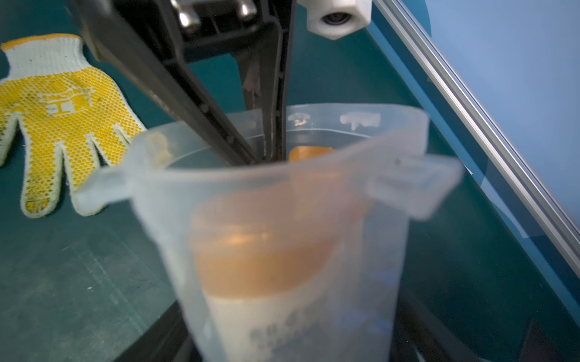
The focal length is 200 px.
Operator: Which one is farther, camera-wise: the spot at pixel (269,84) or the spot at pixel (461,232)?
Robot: spot at pixel (461,232)
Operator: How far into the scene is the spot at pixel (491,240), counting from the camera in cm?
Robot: 38.6
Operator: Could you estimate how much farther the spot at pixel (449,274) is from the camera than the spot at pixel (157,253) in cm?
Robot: 10.1
